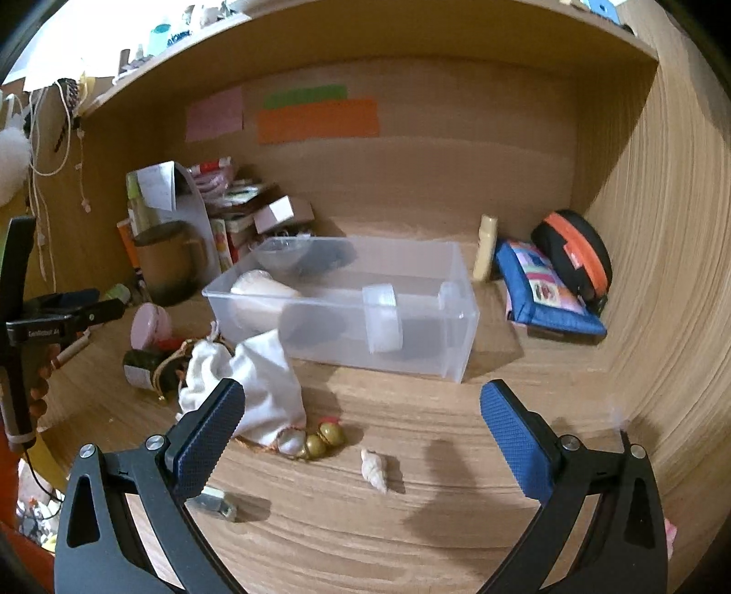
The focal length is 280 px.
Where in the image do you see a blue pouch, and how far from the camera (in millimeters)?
[543, 293], 263 millimeters

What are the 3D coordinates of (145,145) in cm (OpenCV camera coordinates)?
(-44.6, -32.5, 38.3)

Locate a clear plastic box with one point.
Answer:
[352,306]

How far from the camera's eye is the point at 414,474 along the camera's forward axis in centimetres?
17.1

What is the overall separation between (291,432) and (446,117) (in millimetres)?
430

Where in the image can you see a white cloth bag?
(246, 379)

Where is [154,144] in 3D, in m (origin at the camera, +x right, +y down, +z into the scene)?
(-0.440, -0.339, 0.406)

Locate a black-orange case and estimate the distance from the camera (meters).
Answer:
(575, 258), 0.247 meters

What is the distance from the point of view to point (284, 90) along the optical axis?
0.350 metres

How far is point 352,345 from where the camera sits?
249 mm

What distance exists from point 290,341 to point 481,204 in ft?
1.112

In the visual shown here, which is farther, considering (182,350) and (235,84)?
(235,84)

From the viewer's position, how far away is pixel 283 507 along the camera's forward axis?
14.8cm

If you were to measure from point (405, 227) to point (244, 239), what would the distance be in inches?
10.16

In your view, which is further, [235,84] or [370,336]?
[235,84]

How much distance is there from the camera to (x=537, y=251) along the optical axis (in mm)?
349

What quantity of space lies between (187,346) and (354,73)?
16.69 inches

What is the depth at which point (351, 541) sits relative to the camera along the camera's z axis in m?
0.129

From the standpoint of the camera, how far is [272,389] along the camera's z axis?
0.613 ft

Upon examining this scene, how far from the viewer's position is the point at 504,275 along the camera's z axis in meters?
0.339

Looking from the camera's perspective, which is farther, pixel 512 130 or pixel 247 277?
pixel 512 130

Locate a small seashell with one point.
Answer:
[373,469]
